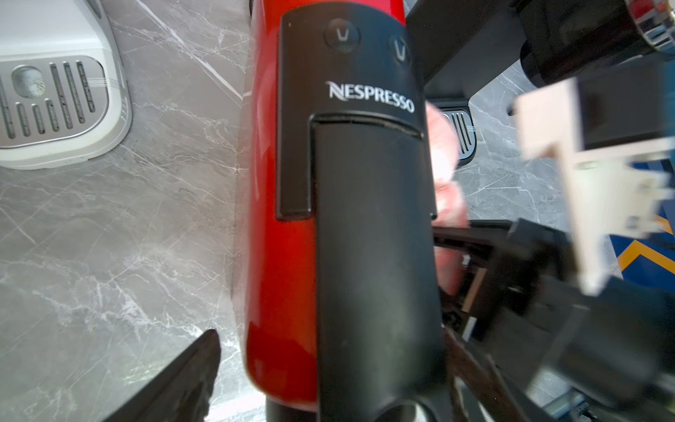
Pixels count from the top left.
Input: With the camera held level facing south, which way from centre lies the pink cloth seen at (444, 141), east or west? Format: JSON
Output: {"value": "west"}
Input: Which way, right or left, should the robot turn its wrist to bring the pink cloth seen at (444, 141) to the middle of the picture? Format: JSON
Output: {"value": "right"}
